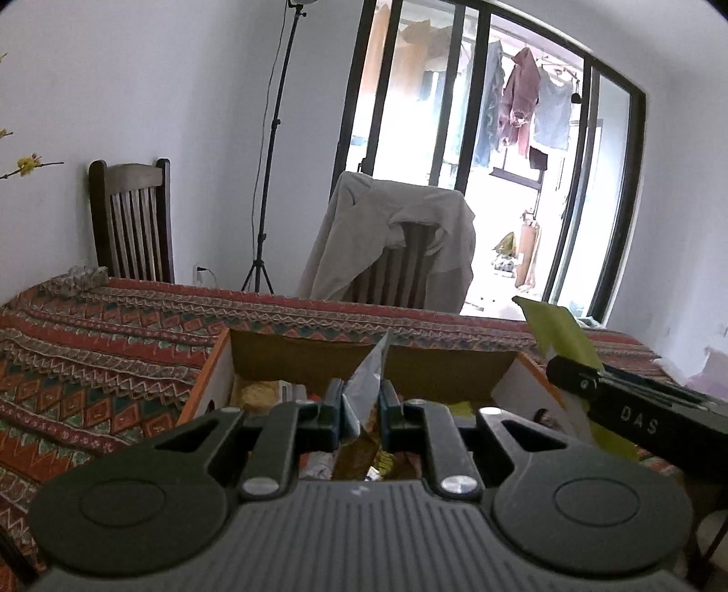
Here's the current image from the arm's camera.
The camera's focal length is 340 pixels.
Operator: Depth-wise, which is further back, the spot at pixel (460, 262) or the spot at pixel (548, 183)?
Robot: spot at pixel (548, 183)
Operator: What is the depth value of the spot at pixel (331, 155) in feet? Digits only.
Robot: 5.7
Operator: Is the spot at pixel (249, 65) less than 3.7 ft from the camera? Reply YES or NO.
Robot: NO
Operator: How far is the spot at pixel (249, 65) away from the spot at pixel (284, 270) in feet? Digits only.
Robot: 3.9
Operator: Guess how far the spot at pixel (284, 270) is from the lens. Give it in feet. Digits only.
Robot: 6.0
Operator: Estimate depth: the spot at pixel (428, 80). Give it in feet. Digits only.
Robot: 5.9
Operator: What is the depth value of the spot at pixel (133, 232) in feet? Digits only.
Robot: 2.5
